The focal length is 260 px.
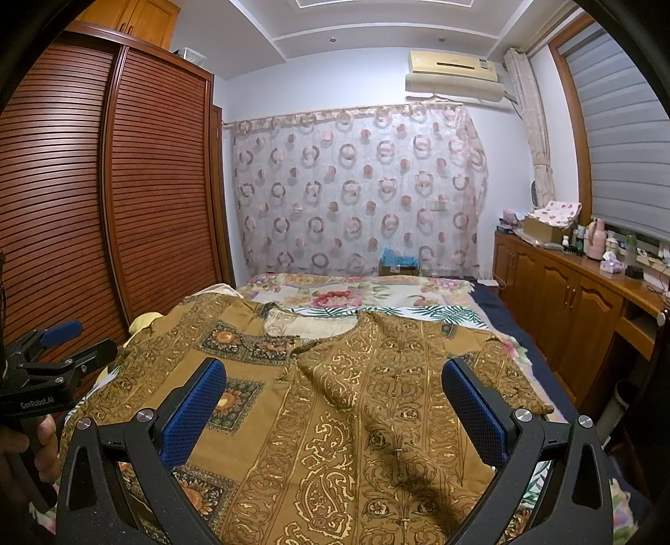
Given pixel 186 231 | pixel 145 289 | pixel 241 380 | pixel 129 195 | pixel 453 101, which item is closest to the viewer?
pixel 241 380

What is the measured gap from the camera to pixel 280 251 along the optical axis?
2298 mm

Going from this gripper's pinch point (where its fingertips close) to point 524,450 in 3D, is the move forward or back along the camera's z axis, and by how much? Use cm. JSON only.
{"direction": "back", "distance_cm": 8.2}

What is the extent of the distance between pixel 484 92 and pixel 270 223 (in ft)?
7.320

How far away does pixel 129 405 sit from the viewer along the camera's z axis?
0.846ft

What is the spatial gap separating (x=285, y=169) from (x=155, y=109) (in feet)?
4.540

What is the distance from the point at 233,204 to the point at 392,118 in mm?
1603

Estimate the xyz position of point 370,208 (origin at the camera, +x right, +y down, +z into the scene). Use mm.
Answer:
(300, -638, 2066)

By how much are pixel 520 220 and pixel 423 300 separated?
113.2 cm

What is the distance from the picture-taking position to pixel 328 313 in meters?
0.525

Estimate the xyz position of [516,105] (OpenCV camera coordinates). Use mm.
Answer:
(1612, -1596, 1453)

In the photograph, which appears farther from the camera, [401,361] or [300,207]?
[300,207]

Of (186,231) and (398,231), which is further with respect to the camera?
(398,231)

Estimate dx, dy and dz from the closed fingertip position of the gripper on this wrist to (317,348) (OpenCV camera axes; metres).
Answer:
(-0.026, 0.058, 0.264)

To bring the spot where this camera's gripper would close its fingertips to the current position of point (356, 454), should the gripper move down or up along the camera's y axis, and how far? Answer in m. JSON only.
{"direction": "down", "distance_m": 0.118}

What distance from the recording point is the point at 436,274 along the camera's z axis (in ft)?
6.781

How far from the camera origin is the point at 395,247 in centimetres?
211.5

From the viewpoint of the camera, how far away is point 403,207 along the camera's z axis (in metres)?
2.013

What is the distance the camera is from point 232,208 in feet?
7.296

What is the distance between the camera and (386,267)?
2042 mm

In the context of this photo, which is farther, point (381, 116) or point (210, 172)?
point (381, 116)

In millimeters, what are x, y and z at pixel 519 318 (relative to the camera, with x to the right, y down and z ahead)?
(1316, 227, 1505)

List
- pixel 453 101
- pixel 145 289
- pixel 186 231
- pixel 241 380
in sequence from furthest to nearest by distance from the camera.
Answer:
pixel 453 101 > pixel 186 231 > pixel 145 289 > pixel 241 380

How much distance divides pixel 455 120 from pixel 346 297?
5.666 feet

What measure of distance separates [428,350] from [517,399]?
0.159m

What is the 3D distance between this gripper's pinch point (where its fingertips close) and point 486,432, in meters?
0.081

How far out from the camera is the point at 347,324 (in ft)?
1.561
